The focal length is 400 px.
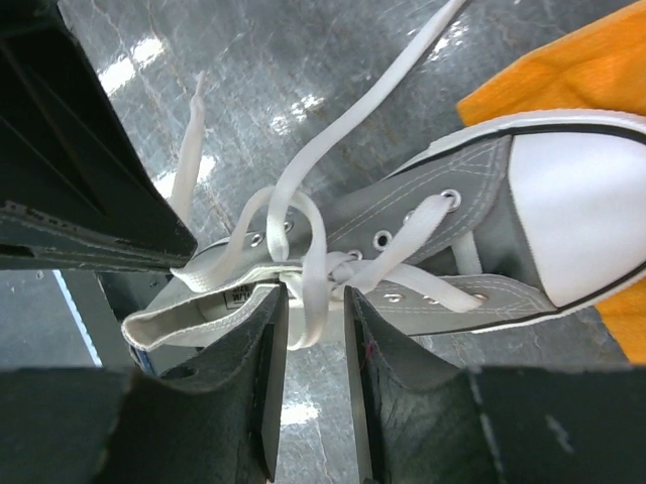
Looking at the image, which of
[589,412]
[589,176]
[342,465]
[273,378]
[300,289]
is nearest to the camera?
[589,412]

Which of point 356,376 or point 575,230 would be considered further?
point 575,230

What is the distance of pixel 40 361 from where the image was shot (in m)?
0.388

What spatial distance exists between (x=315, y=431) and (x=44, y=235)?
0.750 feet

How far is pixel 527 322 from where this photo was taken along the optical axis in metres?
0.173

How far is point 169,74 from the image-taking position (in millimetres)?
249

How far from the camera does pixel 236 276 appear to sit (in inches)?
7.76

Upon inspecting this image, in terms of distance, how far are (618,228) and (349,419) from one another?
0.625ft

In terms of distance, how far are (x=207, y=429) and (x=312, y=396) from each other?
0.228 metres

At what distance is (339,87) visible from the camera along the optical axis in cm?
20.7

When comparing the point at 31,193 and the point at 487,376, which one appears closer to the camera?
the point at 487,376

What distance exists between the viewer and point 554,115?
0.146m

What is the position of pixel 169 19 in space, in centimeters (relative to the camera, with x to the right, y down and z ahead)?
(-9.3, -13.7, 23.9)

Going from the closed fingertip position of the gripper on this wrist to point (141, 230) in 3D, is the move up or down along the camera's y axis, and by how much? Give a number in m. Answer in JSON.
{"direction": "up", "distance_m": 0.025}

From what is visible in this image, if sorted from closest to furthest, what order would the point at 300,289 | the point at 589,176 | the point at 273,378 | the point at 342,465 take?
1. the point at 273,378
2. the point at 589,176
3. the point at 300,289
4. the point at 342,465

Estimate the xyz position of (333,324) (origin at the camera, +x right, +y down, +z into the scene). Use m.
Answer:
(0.006, 0.040, 0.195)

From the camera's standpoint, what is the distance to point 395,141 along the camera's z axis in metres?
0.202

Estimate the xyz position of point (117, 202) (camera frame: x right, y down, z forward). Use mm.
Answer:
(-62, -12, 120)

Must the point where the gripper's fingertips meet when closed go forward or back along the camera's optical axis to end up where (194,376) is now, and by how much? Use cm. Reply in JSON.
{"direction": "back", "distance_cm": 7.8}

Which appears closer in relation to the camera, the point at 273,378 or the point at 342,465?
the point at 273,378

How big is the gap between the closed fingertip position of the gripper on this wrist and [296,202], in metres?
0.048

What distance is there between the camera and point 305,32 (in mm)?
207

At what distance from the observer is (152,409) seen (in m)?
0.038

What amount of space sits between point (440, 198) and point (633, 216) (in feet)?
0.210

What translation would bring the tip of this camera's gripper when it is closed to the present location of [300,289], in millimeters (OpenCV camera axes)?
(-7, -1, 18)

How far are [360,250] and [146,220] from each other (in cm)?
8.8

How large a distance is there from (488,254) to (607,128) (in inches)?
2.32
